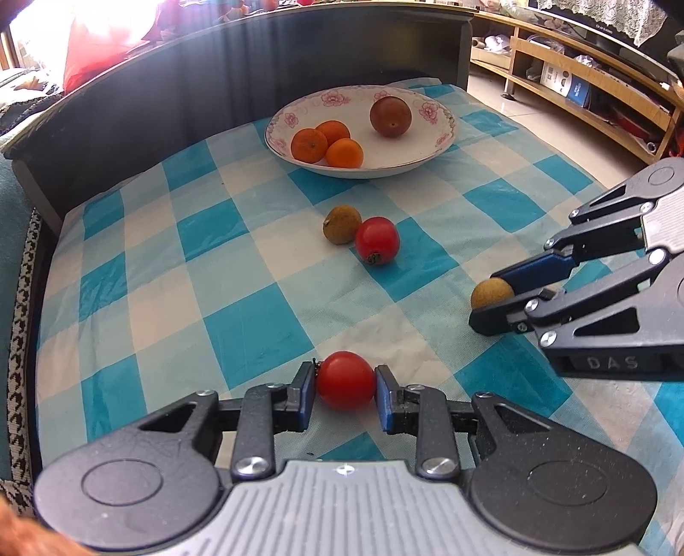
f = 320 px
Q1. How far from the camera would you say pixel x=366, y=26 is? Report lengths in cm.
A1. 27.5 cm

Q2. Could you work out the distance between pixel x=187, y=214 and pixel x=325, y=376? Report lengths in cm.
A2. 20.2 cm

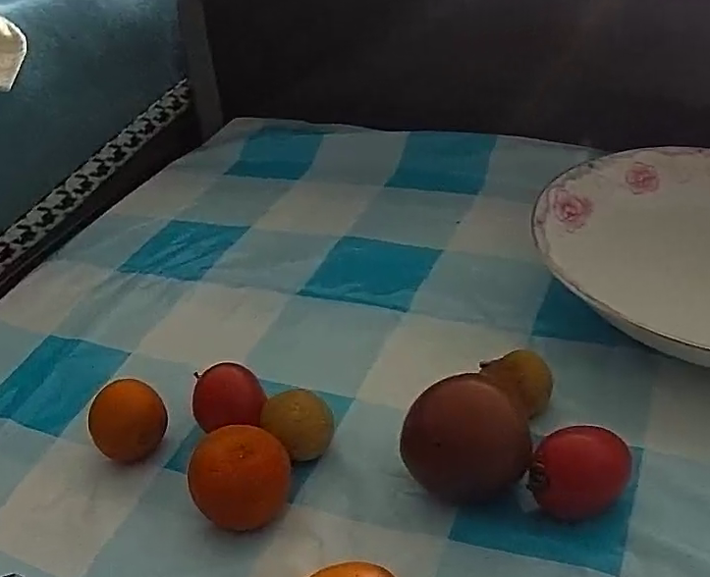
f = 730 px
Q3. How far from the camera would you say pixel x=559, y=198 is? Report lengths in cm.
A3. 32.7 cm

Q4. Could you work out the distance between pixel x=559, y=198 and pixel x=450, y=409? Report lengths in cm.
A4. 15.2 cm

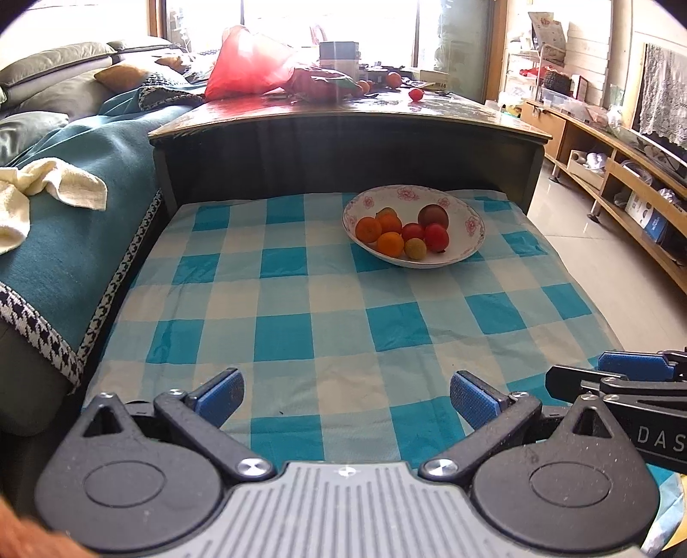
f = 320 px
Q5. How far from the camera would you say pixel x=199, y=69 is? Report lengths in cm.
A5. 125.0 cm

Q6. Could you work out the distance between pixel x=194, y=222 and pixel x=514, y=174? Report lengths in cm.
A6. 52.0 cm

